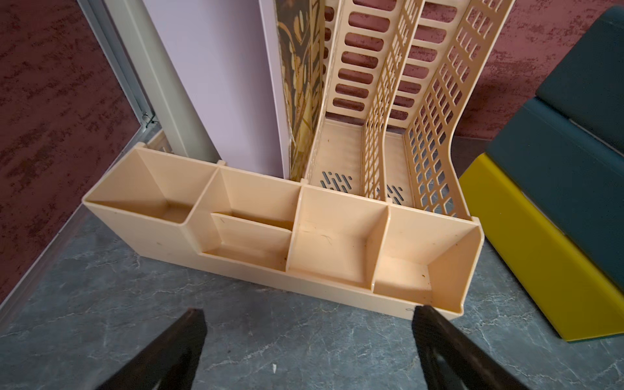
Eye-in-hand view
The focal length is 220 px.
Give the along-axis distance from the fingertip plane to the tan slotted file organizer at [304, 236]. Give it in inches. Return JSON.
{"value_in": 5.1}
